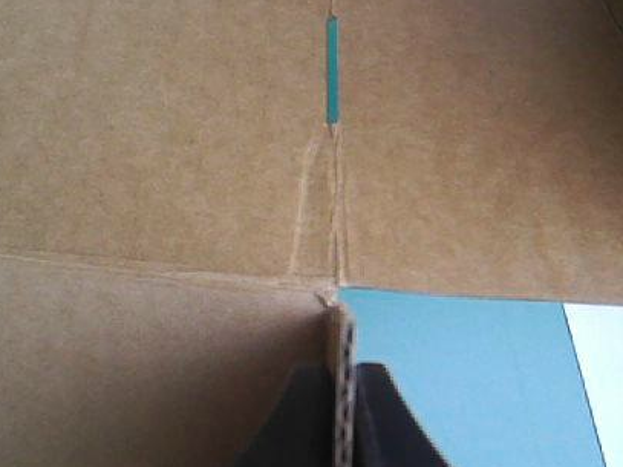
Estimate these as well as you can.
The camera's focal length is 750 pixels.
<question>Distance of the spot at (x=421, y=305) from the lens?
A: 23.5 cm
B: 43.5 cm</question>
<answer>B</answer>
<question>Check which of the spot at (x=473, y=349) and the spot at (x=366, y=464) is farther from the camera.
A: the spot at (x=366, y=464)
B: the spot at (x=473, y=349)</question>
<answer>B</answer>
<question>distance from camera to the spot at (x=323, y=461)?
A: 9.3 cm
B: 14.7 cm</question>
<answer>A</answer>
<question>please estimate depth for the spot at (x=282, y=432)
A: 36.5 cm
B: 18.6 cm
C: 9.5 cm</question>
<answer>C</answer>
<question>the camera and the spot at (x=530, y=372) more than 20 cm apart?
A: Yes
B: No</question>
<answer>A</answer>
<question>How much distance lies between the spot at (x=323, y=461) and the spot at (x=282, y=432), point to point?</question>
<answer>0.6 cm</answer>
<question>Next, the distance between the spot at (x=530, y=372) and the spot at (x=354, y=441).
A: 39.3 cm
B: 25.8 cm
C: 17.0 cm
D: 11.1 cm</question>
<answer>A</answer>
